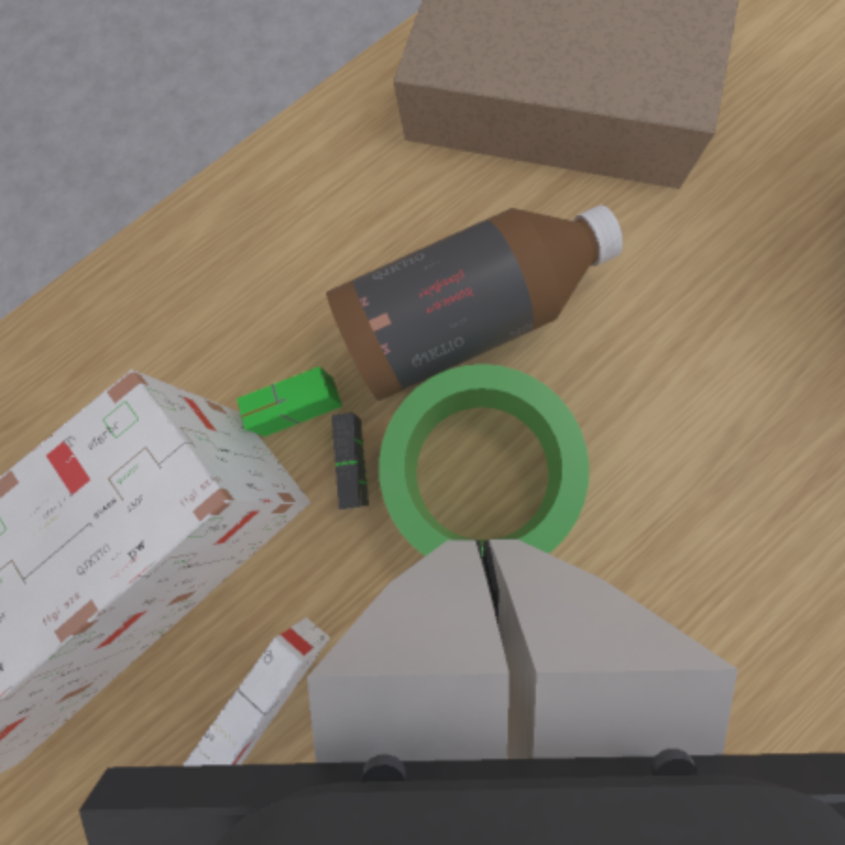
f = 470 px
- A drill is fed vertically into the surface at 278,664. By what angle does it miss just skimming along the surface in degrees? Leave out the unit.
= 90
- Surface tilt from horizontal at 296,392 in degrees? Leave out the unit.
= 0
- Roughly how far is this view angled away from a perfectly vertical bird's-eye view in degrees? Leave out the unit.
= 12
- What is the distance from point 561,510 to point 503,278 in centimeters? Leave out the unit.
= 11.5
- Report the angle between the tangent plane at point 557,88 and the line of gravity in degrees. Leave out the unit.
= 90
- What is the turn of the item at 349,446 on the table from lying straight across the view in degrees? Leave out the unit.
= 83
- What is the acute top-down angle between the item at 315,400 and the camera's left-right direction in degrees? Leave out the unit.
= 20
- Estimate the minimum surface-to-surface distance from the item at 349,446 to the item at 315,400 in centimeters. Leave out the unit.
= 0.8
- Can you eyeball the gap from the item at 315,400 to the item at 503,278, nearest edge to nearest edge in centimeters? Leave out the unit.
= 2.3
